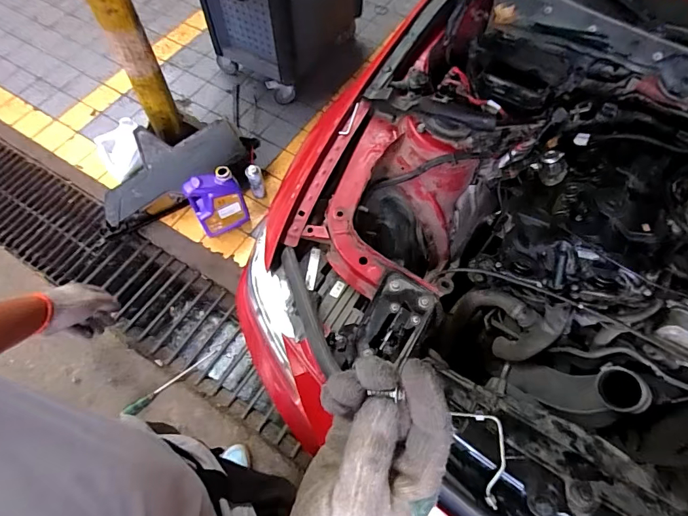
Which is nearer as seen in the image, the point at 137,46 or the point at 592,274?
the point at 592,274

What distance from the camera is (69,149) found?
1.806 m

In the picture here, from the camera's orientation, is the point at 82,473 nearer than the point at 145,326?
Yes

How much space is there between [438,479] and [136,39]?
169.8cm

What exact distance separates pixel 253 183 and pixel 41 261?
89.8 cm

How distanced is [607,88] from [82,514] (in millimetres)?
1267

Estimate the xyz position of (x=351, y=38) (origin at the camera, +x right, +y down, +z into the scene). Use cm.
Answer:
(3.9, -116.8, 219.2)

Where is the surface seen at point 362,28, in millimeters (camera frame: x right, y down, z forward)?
(98, -1224, 2192)

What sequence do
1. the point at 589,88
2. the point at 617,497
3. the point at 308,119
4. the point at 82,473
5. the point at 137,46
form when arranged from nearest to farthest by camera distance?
the point at 82,473 < the point at 617,497 < the point at 589,88 < the point at 137,46 < the point at 308,119

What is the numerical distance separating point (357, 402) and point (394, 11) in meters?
2.664

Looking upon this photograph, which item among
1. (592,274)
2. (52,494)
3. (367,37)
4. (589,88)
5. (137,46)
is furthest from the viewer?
(367,37)

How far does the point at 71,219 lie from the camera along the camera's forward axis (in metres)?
1.709

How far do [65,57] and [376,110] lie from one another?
75.31 inches

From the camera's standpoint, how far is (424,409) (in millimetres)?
251

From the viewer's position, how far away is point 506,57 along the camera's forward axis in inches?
43.81

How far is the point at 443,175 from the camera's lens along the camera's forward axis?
979mm

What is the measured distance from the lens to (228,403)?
4.695 ft

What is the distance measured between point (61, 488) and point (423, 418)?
0.754ft

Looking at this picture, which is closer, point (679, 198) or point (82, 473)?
point (82, 473)

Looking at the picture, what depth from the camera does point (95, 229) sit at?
1.672 meters

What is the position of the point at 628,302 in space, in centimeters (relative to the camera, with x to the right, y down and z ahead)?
(58.3, 9.2, 84.2)

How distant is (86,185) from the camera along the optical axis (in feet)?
5.781

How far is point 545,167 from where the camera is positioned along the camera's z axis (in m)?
1.003
